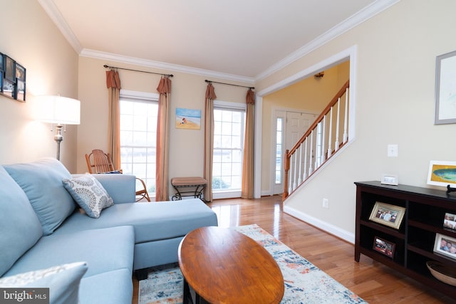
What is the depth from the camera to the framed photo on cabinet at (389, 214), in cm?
181.1
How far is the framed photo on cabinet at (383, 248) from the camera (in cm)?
181.9
